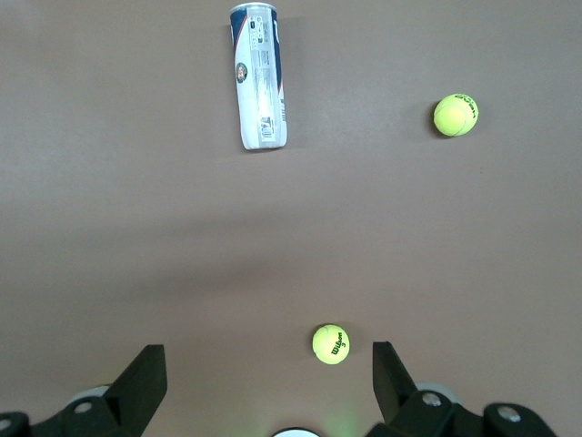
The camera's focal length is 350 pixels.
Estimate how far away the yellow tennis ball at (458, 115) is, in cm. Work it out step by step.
Physical size ≈ 6.5 cm
Edges: (434, 115), (477, 115)
Size in the image = 477 - 434 = 43 px
Depth = focal length × physical size / size in the image = 350 × 6.5 / 43 = 52.9 cm
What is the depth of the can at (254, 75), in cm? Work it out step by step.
Physical size ≈ 7.0 cm
Edges: (235, 77), (280, 73)
Size in the image = √((280 - 235)² + (77 - 73)²) = 45 px
Depth = focal length × physical size / size in the image = 350 × 7.0 / 45 = 54.4 cm
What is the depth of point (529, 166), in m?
0.621
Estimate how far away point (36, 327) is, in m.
0.686
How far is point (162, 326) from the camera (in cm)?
68.3
